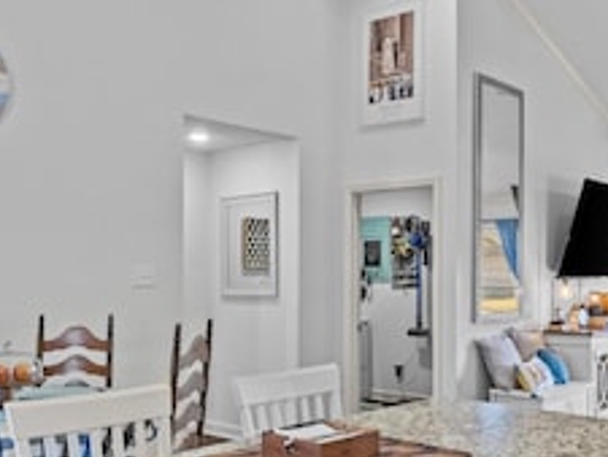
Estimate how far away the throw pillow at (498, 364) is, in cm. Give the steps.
Endpoints: (493, 332), (510, 389)
Real size ≈ 37.8 cm
Size in the image = √((510 − 493)² + (389 − 332)²) = 59 px
Focal length ≈ 820 px
Distance = focal length × real size / size in the image = 820 × 37.8 / 59 = 525.4 cm
